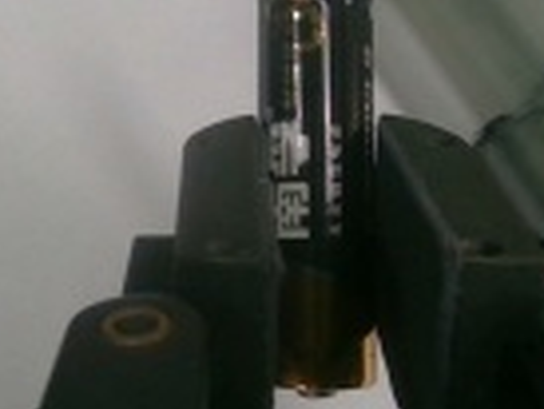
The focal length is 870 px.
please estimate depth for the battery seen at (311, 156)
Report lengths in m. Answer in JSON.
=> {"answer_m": 0.099}
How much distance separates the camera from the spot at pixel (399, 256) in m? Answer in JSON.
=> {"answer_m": 0.091}
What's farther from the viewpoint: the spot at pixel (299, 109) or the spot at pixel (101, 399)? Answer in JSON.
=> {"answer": "spot at pixel (299, 109)"}
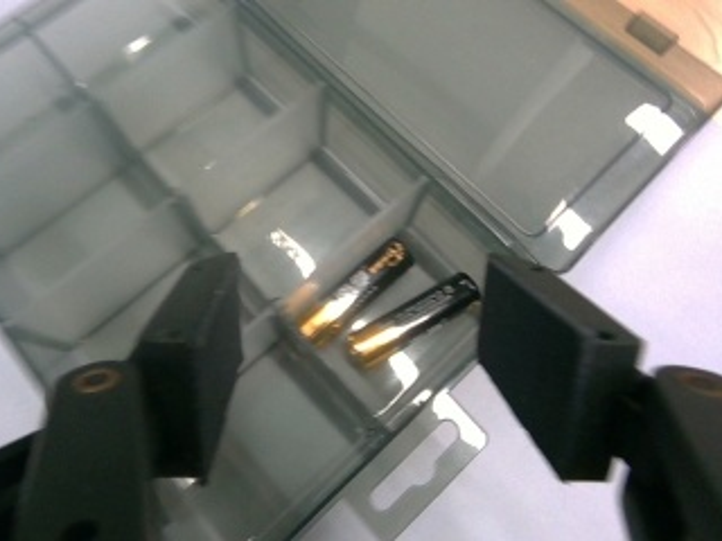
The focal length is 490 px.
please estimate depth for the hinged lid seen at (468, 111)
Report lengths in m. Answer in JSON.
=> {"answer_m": 0.213}
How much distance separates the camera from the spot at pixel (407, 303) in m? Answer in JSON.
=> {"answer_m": 0.175}
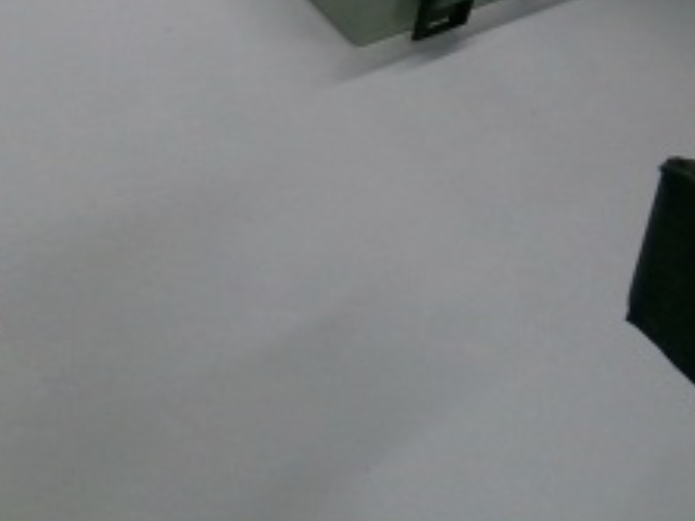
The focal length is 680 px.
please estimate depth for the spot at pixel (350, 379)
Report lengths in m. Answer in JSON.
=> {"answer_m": 0.195}
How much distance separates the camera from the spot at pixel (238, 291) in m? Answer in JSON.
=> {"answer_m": 0.204}
